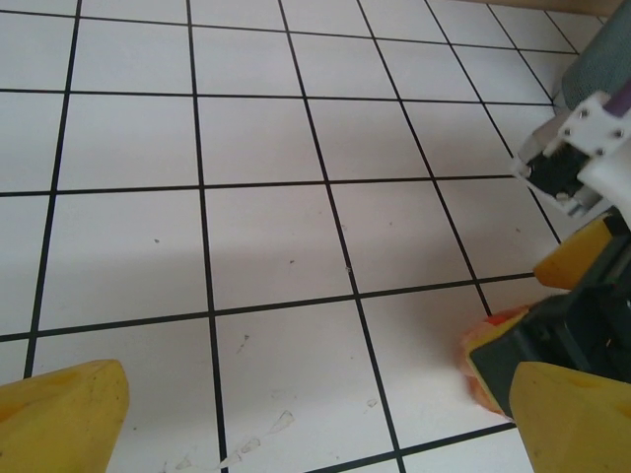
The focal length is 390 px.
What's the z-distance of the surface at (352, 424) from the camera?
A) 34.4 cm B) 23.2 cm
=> B
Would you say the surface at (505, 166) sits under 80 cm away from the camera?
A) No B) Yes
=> B
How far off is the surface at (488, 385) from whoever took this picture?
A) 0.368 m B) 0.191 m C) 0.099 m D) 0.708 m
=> B
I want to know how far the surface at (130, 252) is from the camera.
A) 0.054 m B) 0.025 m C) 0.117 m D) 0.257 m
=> D
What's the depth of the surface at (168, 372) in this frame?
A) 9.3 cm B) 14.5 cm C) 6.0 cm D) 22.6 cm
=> D
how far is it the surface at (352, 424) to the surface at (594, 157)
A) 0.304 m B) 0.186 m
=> B
